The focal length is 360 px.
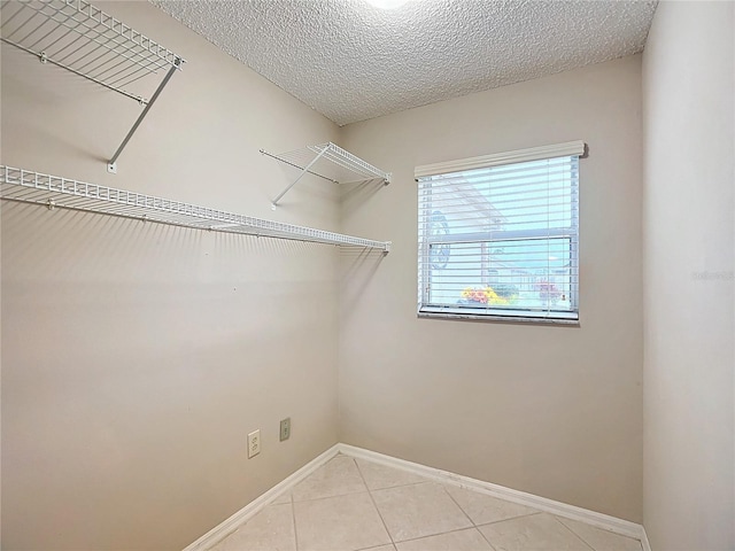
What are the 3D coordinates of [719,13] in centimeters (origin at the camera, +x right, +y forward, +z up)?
(82, 85, 61)

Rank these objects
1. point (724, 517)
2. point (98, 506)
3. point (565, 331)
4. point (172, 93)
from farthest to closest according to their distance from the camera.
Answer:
point (565, 331) → point (172, 93) → point (98, 506) → point (724, 517)

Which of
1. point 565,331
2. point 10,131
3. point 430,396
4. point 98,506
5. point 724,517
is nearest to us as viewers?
point 724,517

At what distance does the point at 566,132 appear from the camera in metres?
1.86

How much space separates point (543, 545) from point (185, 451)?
1.63m

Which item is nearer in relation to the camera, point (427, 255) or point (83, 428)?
point (83, 428)

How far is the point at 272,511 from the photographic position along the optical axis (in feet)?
6.08

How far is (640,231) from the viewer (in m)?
1.70

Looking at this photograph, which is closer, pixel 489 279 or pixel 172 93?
pixel 172 93

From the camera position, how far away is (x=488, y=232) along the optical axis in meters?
2.05

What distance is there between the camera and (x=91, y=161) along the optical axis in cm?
124

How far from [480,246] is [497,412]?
36.7 inches

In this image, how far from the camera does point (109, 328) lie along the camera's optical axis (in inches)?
50.8

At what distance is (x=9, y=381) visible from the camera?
1062 mm

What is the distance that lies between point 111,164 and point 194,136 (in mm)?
392

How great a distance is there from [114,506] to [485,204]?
2133mm

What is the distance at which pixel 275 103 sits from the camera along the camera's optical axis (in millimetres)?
2010

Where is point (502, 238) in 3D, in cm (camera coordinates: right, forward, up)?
(74, 201, 21)

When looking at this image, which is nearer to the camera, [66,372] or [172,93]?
[66,372]

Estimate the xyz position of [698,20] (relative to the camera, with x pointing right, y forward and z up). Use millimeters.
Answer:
(890, 979, 686)

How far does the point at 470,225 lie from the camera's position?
2115 millimetres

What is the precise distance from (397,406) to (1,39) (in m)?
2.32

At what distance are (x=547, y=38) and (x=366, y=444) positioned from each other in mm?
2449
